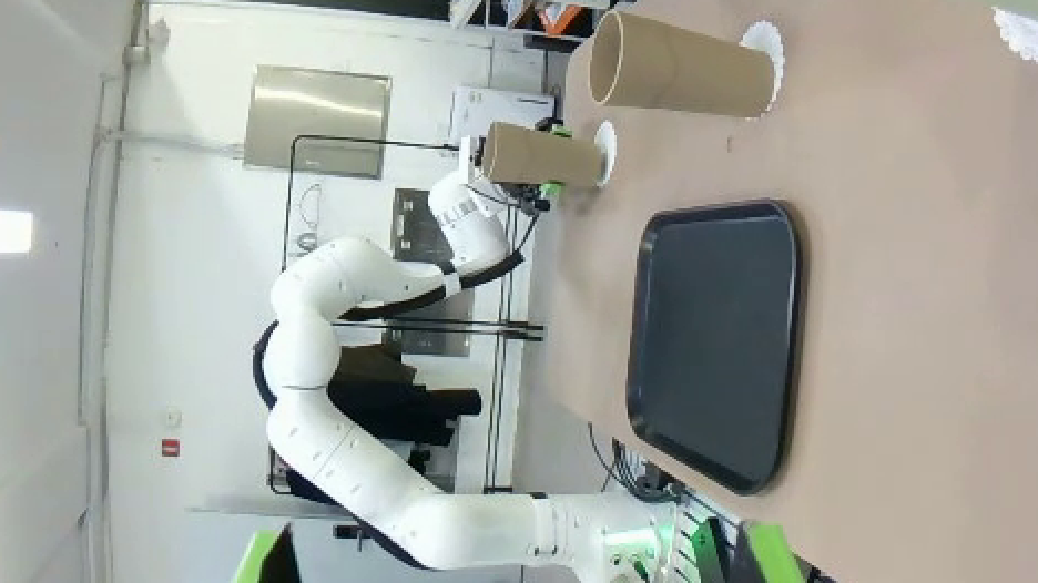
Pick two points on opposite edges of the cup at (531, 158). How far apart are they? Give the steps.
Actual size ≈ 17.8 cm
Endpoints: (483, 149), (603, 173)
Size in pixels = √((603 − 483)² + (173 − 149)²) = 122 px
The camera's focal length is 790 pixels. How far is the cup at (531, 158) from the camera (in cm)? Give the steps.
Depth = focal length × actual size ÷ size in pixels = 790 × 17.8 ÷ 122 = 115.3 cm
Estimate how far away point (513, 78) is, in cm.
470.7
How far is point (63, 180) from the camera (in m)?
3.743
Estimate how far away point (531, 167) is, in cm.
110.9
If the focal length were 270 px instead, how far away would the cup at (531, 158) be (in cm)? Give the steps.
Depth = focal length × actual size ÷ size in pixels = 270 × 17.8 ÷ 122 = 39.4 cm
